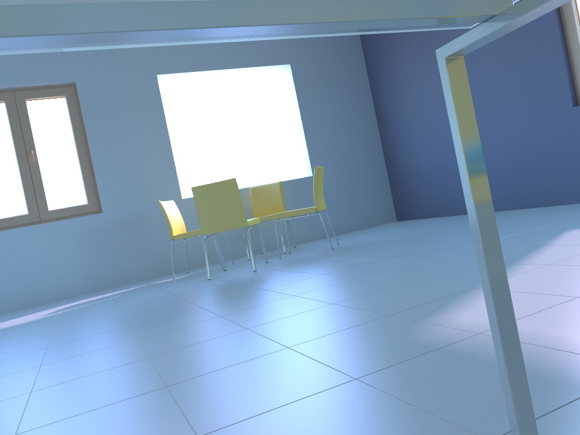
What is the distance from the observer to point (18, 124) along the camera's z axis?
180 inches

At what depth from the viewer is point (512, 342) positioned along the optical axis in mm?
653

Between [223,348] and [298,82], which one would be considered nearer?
[223,348]

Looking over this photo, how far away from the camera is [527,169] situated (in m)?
4.16

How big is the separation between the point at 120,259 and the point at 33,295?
79 centimetres

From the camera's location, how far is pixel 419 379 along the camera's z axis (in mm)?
1015

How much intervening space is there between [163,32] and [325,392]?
0.83 m

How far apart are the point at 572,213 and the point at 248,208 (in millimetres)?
3044

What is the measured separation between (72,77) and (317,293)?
3.68 meters

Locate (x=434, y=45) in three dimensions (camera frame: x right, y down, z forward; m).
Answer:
(1.40, -1.67, 4.86)

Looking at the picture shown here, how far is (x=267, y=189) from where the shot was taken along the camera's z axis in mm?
5143

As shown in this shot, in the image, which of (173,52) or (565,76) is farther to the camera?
(173,52)

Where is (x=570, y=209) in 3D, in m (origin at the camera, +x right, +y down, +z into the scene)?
(1.97, -0.06, 3.54)

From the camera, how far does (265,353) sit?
1432 mm

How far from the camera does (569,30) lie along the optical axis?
12.0 feet

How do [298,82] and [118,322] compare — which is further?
[298,82]

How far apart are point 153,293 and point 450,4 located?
3364 mm

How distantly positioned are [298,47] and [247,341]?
464 cm

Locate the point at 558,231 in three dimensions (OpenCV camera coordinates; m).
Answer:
(1.39, 0.07, 2.60)

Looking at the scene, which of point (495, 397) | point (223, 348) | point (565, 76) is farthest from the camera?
point (565, 76)

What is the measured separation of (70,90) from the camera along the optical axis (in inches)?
187

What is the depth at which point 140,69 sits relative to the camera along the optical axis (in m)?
4.96

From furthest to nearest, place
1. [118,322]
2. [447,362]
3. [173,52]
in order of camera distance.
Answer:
1. [173,52]
2. [118,322]
3. [447,362]
